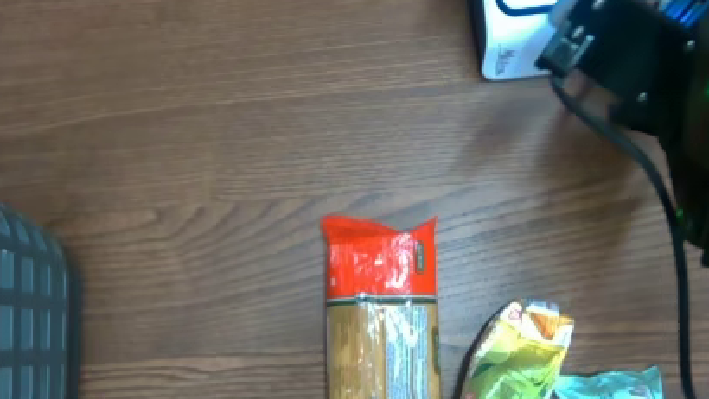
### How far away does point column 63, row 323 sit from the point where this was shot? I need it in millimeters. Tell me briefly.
Roughly 419mm from the viewpoint.

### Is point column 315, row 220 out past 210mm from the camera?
Yes

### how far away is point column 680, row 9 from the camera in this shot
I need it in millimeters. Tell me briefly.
Roughly 293mm.

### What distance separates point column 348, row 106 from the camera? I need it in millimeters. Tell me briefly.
Around 491mm.

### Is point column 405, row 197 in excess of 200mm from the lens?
Yes

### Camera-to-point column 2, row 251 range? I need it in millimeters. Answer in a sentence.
That's 349mm.

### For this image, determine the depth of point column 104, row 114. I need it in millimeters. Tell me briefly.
Around 505mm.

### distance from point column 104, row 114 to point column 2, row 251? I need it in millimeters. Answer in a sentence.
That's roughly 187mm.

